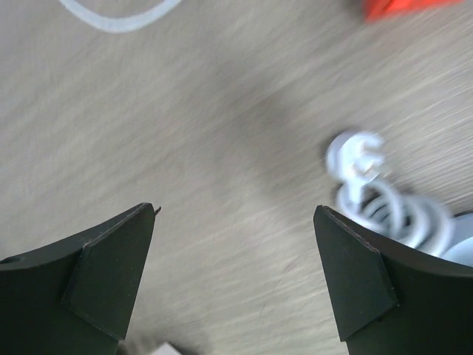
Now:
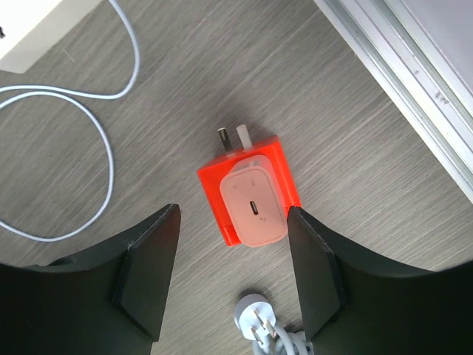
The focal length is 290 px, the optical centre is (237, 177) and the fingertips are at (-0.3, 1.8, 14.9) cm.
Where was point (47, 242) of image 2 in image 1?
[108, 34]
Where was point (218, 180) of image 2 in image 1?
out of view
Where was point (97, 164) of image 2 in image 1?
out of view
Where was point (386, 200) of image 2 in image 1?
out of view
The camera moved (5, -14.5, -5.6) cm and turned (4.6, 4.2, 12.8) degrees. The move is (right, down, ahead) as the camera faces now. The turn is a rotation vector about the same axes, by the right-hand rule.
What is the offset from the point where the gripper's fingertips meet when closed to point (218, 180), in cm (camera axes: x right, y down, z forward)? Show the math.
Match in image 1: out of view, so can't triangulate
Depth ≈ 19.1 cm
Right of the camera = (x - centre x) * depth / focal length = (218 - 237) * 19.1 / 290 = -1.3 cm
Down from the camera = (y - centre y) * depth / focal length = (180 - 177) * 19.1 / 290 = 0.2 cm
Offset = (right, down, depth) - fingertips = (-1.3, 0.2, 19.1) - (-0.3, 1.8, 14.9) = (-1.0, -1.6, 4.2) cm
Between the fingers? no
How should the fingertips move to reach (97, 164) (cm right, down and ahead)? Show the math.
Match in image 1: out of view, so can't triangulate
Depth ≈ 26.6 cm
Right of the camera ≈ -13.0 cm
Down from the camera ≈ -1.2 cm
Offset = (right, down, depth) - fingertips = (-13.0, -1.2, 26.6) - (-0.3, 1.8, 14.9) = (-12.7, -3.0, 11.7) cm
Between the fingers? no
